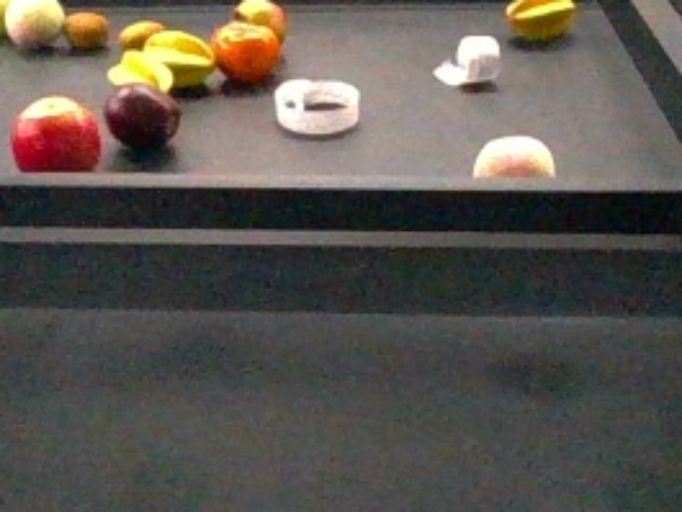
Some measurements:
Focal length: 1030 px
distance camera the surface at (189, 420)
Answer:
2.5 feet
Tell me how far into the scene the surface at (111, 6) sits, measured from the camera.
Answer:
5.1 feet
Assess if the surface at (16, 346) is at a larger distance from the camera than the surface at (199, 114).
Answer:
no
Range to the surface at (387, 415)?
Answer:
2.5 feet
